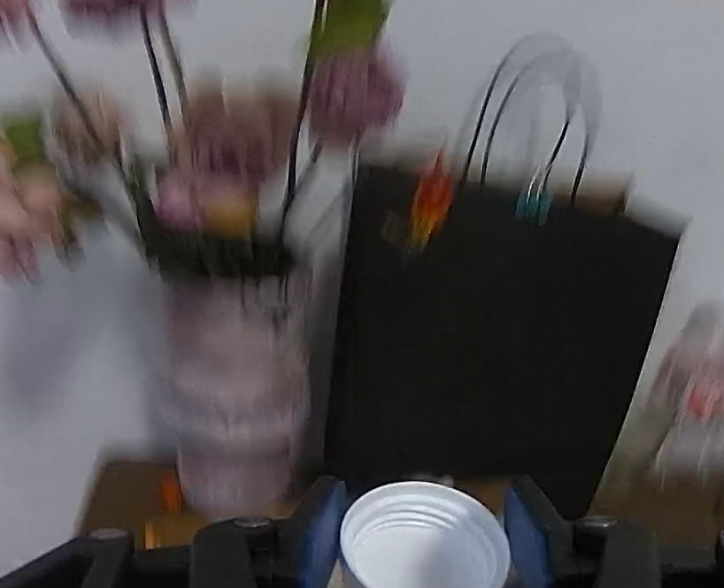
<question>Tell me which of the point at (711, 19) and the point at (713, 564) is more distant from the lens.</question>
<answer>point at (711, 19)</answer>
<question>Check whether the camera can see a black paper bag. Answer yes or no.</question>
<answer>yes</answer>
